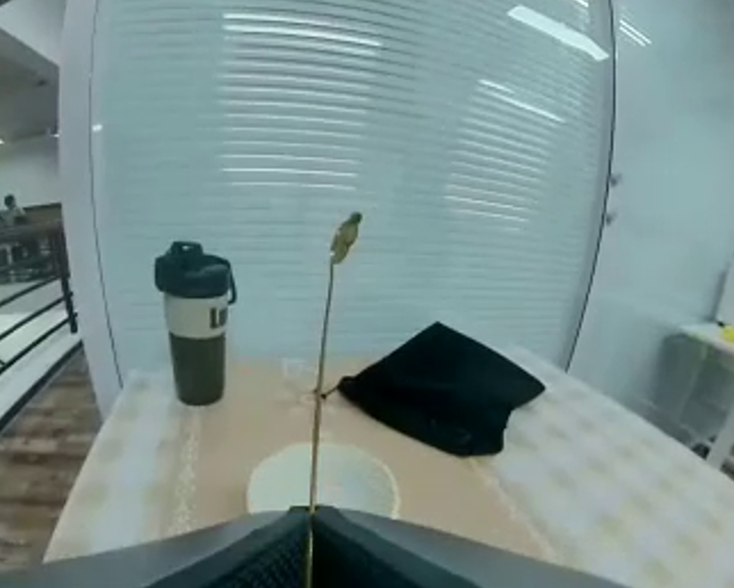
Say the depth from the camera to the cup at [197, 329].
37.3cm

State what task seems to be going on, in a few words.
Handling a thin stick over a table

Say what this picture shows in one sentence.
The picture shows a gripper holding a thin stick over a cloth-covered table with a tumbler, a pale round item and a black cloth-like item on it.

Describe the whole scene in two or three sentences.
A gripper at the bottom edge holds a thin stick with a small golden-brown piece at its tip above a table covered with a checkered cloth and a beige runner. On the table are a tumbler with a dark lid, a pale round plate or mat, and a black cloth-like item. Behind the table is a glass panel with horizontal blinds, and a railing and wooden floor are visible on the left.

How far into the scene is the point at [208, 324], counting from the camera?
37.9cm

